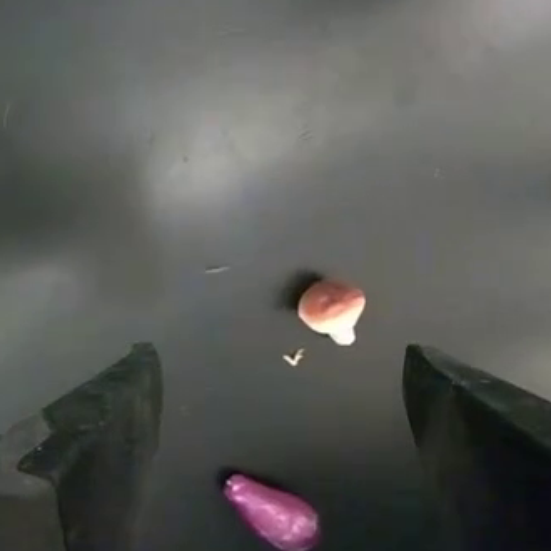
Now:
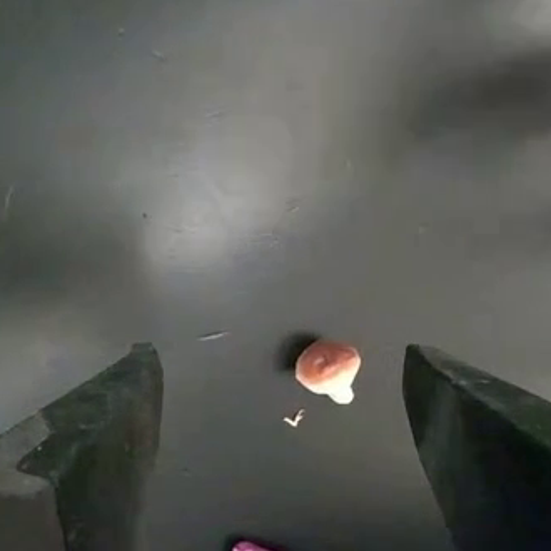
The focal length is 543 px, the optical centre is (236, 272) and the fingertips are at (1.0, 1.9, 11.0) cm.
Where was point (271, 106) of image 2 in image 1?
[284, 31]
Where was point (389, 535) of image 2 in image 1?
[376, 474]
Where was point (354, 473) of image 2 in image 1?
[349, 413]
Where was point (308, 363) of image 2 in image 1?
[312, 301]
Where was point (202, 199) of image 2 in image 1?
[211, 127]
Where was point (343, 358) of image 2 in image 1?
[347, 298]
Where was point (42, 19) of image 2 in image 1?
out of view
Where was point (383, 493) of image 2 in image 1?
[374, 434]
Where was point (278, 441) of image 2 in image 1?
[276, 380]
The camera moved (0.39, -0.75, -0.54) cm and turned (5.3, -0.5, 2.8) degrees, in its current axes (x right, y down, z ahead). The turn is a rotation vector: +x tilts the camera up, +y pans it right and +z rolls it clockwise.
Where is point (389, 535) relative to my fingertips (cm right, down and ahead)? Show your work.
Match in image 1: (376, 474)
Lens distortion: small, but the point shifts too little to triangulate reliably
Depth by eye: about 30.1 cm
Right of the camera: about 8.6 cm
Down from the camera: about 14.7 cm
Offset = (right, down, depth) - fingertips = (8.6, 14.7, 30.1) - (1.0, 1.9, 11.0) = (7.6, 12.8, 19.1) cm
Between the fingers? no
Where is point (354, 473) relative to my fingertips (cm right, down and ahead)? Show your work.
Match in image 1: (349, 413)
Lens distortion: small, but the point shifts too little to triangulate reliably
Depth by eye: about 28.7 cm
Right of the camera = (x - centre x) * depth / focal length = (354 - 236) * 28.7 / 543 = 6.2 cm
Down from the camera = (y - centre y) * depth / focal length = (473 - 272) * 28.7 / 543 = 10.6 cm
Offset = (right, down, depth) - fingertips = (6.2, 10.6, 28.7) - (1.0, 1.9, 11.0) = (5.2, 8.7, 17.7) cm
Between the fingers? no
